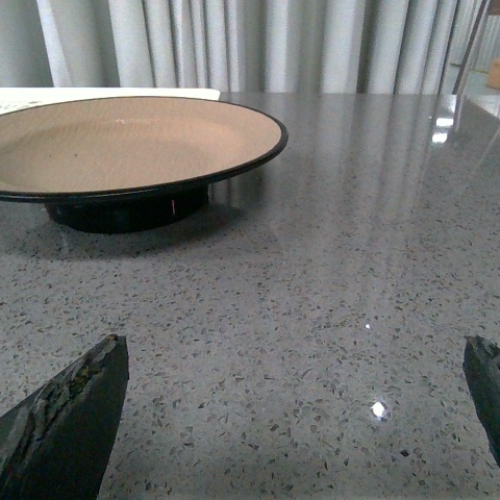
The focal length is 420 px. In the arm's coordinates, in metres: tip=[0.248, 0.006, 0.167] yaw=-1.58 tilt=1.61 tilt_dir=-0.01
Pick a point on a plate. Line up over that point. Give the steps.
Plate: at (106, 147)
Going straight down, the gripper lands at: (284, 475)
Gap right in the image: about -0.128 m
Gap up in the image: about 0.258 m
Image right, in the arm's axes = (cos(yaw), sin(yaw)) = (cos(-1.58), sin(-1.58)) = (-0.009, -1.000)
Image up, in the arm's axes = (-sin(yaw), cos(yaw)) = (1.000, -0.009)
Move = gap right * image right + gap up * image up = -0.128 * (-0.009, -1.000) + 0.258 * (1.000, -0.009) = (0.259, 0.126) m
New position = tip + move = (0.248, 0.006) + (0.259, 0.126) = (0.507, 0.132) m
Length of the move = sqrt(0.259^2 + 0.126^2) = 0.288 m
Lined up already (within 0.02 m)? 0.288 >= 0.02, so no
